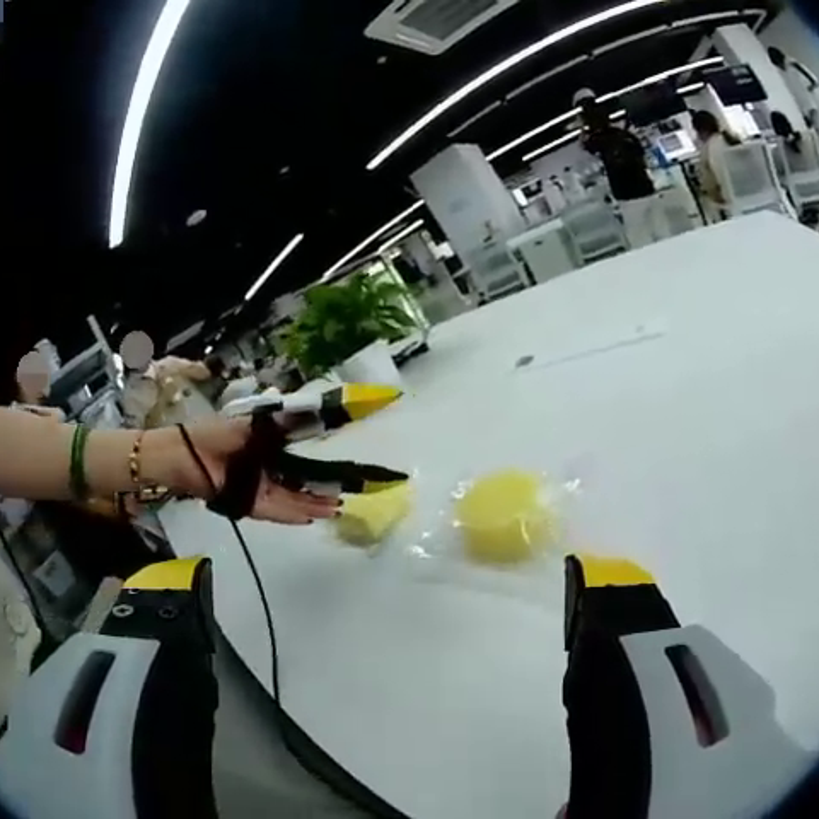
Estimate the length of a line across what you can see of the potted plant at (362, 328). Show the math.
Actual size ≈ 29.4 cm
Edge pixels: (294, 322), (408, 332)
Apparent size = √((408 - 294)² + (332 - 322)²) = 114 px
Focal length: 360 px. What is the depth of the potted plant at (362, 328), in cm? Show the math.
Distance from the camera = focal length · actual size / apparent size = 360 · 29.4 / 114 = 92.8 cm
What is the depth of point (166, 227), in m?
2.816
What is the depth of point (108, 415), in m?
1.922
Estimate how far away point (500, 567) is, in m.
0.262
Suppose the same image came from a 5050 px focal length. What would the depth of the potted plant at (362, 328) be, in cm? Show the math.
Distance from the camera = focal length · actual size / apparent size = 5050 · 29.4 / 114 = 1302.4 cm
